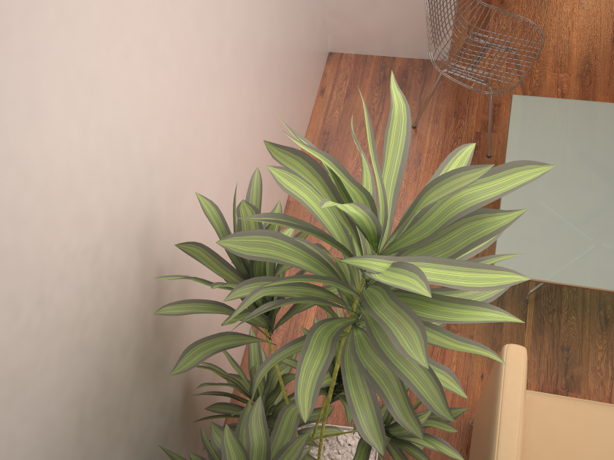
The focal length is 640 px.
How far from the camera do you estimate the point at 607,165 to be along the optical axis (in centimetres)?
274

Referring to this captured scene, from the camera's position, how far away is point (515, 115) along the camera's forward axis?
9.62 feet

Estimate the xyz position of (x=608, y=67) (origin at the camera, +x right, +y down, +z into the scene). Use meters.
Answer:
(1.69, -0.90, 3.79)

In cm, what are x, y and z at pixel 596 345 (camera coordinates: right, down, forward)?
(129, 52, 290)

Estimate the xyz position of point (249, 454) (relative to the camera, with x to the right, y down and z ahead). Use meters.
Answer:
(-0.14, 0.54, 1.50)

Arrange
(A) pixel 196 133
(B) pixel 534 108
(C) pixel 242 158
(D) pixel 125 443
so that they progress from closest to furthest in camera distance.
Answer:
(D) pixel 125 443
(A) pixel 196 133
(C) pixel 242 158
(B) pixel 534 108

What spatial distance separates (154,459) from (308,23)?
2337 mm

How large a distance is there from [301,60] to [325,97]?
0.51m

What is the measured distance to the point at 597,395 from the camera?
2778mm

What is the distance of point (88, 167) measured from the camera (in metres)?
1.49

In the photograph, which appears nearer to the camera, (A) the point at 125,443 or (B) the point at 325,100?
(A) the point at 125,443

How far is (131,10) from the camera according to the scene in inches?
63.6

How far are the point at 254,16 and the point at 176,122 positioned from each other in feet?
2.64

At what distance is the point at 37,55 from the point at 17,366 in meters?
0.63

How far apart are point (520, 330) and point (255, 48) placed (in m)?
1.71

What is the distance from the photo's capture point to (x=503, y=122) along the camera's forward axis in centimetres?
364

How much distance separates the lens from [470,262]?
1.16 m

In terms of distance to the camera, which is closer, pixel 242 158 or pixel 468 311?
pixel 468 311

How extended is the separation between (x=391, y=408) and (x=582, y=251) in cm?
154

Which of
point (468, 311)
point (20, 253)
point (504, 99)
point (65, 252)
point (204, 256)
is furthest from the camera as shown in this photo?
point (504, 99)

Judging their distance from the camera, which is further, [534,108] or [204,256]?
[534,108]

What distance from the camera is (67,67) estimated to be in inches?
54.0

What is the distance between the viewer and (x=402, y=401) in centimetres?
130
